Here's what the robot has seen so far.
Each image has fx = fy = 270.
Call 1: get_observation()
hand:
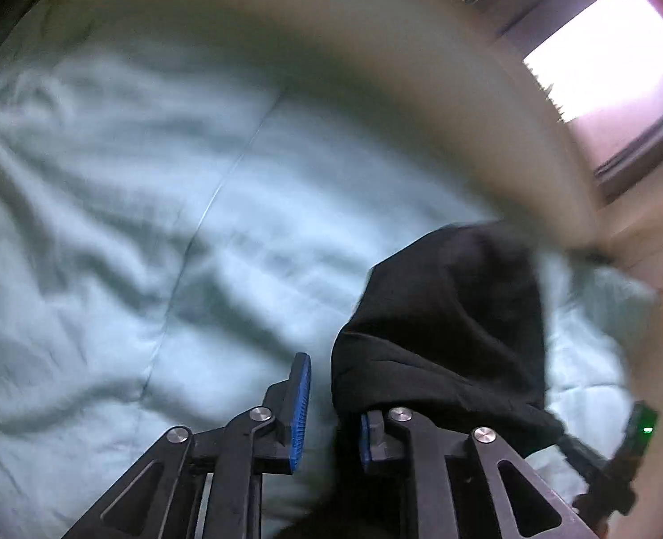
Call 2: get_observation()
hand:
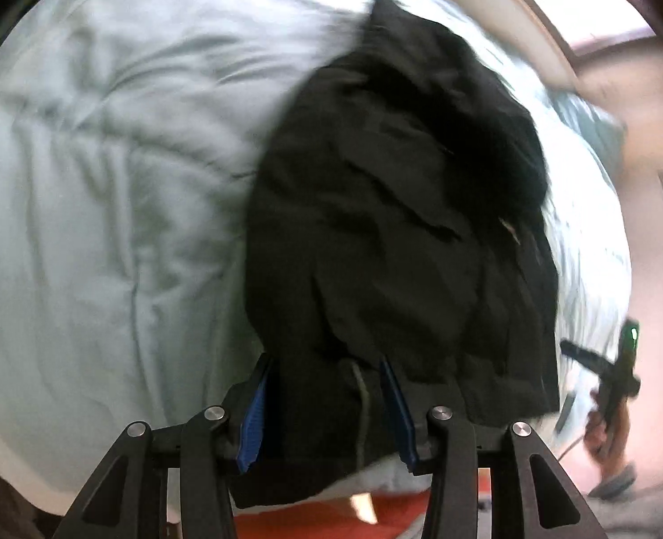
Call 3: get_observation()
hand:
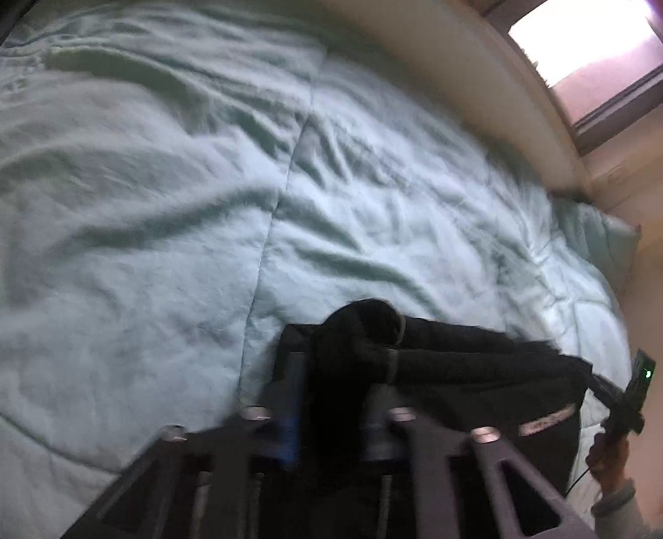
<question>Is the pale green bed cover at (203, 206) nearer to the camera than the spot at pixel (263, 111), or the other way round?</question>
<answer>Checking the spot at pixel (263, 111) against the pale green bed cover at (203, 206), the one with less depth is the pale green bed cover at (203, 206).</answer>
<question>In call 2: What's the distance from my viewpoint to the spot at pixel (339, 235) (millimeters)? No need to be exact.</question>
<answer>The z-distance from the camera to the spot at pixel (339, 235) is 156mm.</answer>
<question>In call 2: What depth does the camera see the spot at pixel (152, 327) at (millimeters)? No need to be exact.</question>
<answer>Measured from the camera, the spot at pixel (152, 327) is 131mm away.</answer>
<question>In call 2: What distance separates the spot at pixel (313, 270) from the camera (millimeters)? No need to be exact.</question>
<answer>Relative to the camera, the spot at pixel (313, 270) sits at a depth of 139mm.</answer>
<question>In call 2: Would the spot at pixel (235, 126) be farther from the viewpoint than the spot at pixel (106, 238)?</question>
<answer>yes</answer>
